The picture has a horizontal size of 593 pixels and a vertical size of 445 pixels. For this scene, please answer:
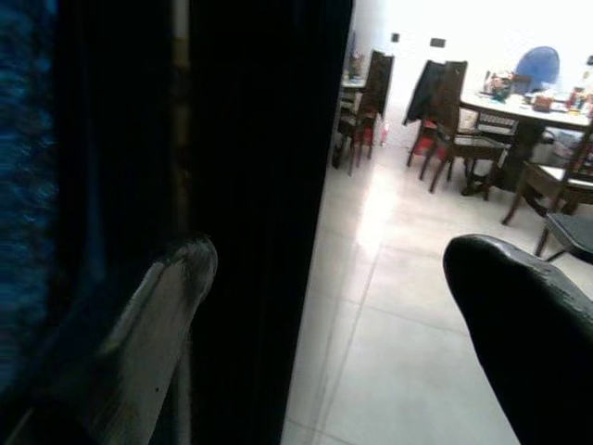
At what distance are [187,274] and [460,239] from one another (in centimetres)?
7.1

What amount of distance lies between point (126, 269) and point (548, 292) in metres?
0.079

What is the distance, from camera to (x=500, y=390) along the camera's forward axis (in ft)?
0.258

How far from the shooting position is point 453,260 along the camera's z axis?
4.01 inches

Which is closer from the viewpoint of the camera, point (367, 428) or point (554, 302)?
point (554, 302)

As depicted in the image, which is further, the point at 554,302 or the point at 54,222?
the point at 54,222

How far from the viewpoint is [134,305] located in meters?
0.063

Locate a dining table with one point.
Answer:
(508, 107)

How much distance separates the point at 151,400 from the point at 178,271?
0.024 m

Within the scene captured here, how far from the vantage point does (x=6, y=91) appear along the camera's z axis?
124 mm

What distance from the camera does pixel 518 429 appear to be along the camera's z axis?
70 millimetres

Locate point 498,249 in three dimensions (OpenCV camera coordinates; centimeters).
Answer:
(4.5, 0.7, 8.3)

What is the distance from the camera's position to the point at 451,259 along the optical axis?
103 mm

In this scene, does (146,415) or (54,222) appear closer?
(146,415)

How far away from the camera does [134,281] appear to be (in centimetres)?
6.8

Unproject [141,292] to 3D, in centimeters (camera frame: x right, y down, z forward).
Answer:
(-2.7, 1.3, 6.6)

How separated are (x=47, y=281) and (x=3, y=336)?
3.4 cm

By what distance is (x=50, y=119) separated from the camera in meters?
0.130
